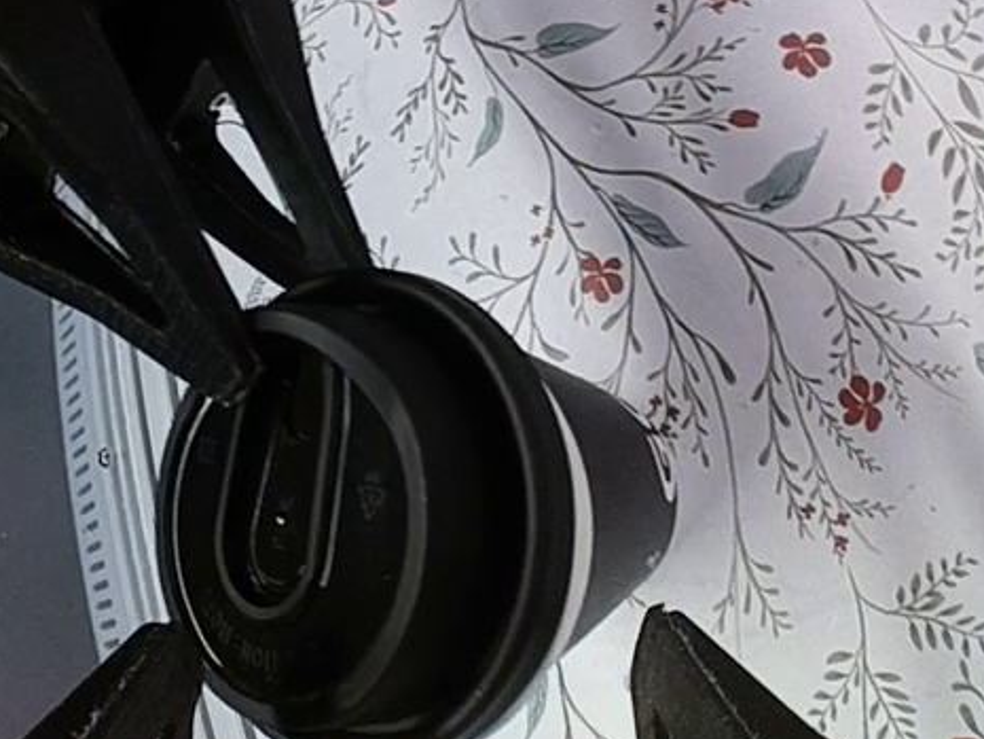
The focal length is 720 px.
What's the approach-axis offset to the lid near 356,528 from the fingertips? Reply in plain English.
The gripper's remaining advance to be level with the lid near 356,528 is 1.4 cm.

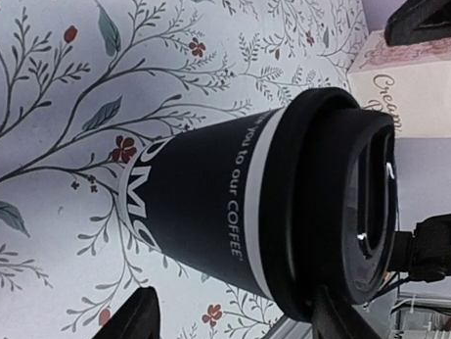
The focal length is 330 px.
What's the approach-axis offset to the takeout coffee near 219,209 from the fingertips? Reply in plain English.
The gripper's remaining advance to be level with the takeout coffee near 219,209 is 2.3 cm.

